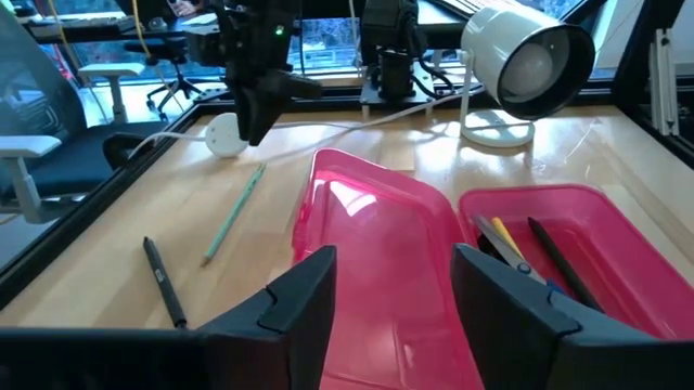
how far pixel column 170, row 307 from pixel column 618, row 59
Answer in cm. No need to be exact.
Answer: 74
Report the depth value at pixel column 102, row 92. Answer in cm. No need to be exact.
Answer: 191
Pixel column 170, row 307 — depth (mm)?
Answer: 302
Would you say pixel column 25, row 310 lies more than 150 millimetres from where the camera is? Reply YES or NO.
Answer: YES
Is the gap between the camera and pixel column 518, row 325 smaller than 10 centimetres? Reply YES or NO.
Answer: YES
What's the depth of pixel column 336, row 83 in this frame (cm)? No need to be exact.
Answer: 69
